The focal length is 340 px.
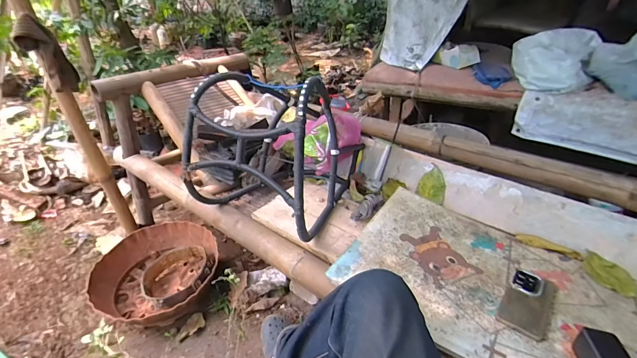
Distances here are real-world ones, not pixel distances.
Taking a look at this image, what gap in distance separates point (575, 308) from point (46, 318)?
57.14 inches

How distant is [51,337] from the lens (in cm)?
103.5

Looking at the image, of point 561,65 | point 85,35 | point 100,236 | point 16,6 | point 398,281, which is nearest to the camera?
point 398,281

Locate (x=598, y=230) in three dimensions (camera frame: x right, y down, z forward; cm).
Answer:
(67.0, 12.3, 82.1)

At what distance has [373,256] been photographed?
76.5 centimetres

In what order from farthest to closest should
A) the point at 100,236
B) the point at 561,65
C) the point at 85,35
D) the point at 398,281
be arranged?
the point at 85,35, the point at 100,236, the point at 561,65, the point at 398,281

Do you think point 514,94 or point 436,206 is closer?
point 436,206

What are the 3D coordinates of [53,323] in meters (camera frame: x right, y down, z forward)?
(-0.830, 0.453, 1.076)

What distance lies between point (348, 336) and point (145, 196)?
43.50 inches

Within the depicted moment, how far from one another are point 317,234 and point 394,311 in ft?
1.293

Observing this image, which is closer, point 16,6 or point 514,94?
point 16,6

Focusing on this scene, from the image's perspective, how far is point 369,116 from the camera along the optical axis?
1185 mm

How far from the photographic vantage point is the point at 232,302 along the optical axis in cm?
106.5

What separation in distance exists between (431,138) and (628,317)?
22.82 inches

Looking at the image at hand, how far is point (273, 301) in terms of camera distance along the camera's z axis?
1.080 meters

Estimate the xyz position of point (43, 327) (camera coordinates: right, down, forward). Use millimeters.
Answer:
(-854, 462, 1067)

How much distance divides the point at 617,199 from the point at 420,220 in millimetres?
464

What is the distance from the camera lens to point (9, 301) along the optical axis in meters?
1.169

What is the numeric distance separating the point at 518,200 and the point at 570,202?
0.378 feet

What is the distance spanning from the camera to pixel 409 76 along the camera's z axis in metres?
1.551

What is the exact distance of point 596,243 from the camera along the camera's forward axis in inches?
31.56

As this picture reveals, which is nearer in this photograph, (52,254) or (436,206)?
(436,206)

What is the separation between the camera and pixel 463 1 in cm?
153.3
